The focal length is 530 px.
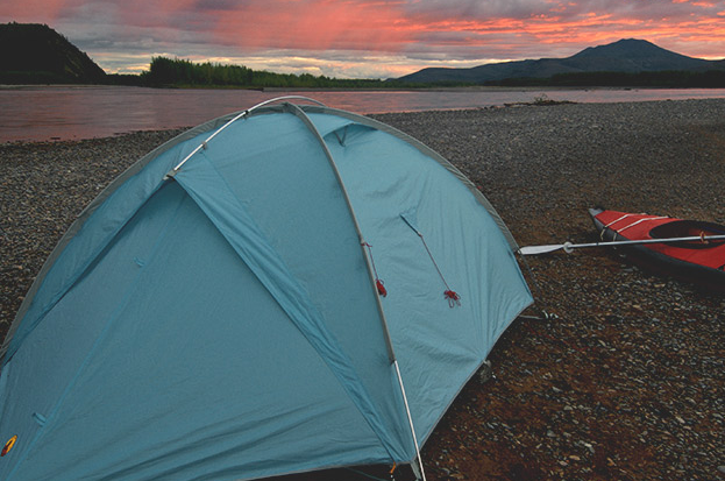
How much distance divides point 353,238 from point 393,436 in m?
1.67

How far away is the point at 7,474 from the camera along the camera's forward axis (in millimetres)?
3834

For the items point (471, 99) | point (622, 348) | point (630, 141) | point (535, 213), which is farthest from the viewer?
point (471, 99)

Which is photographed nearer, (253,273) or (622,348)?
(253,273)

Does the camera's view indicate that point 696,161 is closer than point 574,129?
Yes

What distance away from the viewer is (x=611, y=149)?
19.1 m

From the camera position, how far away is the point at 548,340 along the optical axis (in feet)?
20.5

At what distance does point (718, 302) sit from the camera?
22.7 feet

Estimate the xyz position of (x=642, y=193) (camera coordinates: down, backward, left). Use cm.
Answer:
(-120, -1301, -719)

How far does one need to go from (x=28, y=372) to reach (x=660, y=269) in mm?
8032

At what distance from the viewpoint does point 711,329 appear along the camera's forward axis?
6.28 m

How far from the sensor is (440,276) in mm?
5329

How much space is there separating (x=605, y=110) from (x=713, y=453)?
115 feet

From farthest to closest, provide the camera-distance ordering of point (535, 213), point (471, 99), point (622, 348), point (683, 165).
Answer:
point (471, 99), point (683, 165), point (535, 213), point (622, 348)

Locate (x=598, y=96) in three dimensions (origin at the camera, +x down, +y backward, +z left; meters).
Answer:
(-17.46, -61.76, -28.71)

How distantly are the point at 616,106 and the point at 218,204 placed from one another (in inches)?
1571

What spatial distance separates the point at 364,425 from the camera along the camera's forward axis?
13.6 ft

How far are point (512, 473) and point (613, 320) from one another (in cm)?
325

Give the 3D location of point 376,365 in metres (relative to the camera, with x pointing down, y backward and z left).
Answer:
(1.00, -4.31, -0.13)

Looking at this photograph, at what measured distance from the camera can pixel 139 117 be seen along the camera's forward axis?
36.9m

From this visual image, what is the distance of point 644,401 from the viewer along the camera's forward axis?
5.09m

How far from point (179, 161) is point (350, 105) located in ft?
155

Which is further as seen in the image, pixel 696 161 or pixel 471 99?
pixel 471 99
